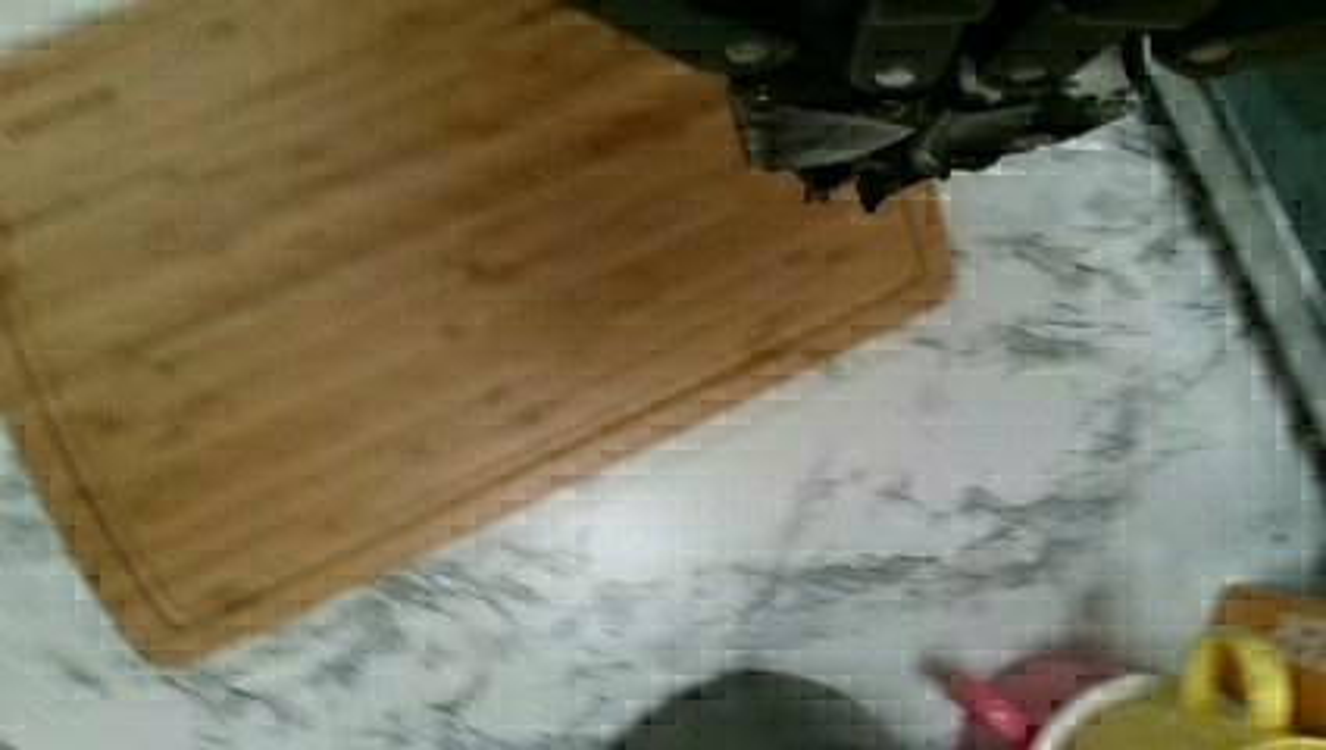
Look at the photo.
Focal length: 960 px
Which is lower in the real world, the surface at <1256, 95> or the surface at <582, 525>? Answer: the surface at <582, 525>
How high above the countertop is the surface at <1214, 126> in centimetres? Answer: 3.7 centimeters
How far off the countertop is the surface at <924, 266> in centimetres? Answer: 1.5 centimeters
